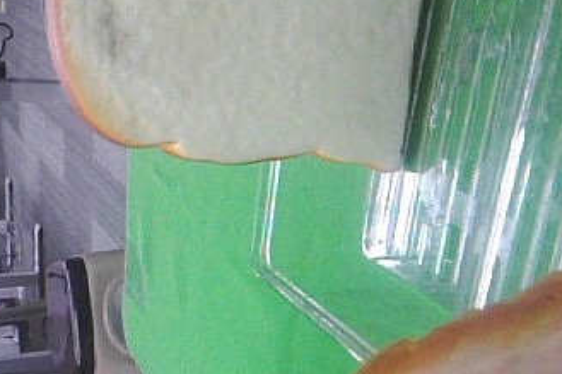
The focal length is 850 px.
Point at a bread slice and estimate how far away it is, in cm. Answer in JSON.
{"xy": [217, 48], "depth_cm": 29.1}
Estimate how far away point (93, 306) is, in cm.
185.8
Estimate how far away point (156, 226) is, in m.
0.608
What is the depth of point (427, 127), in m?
0.323
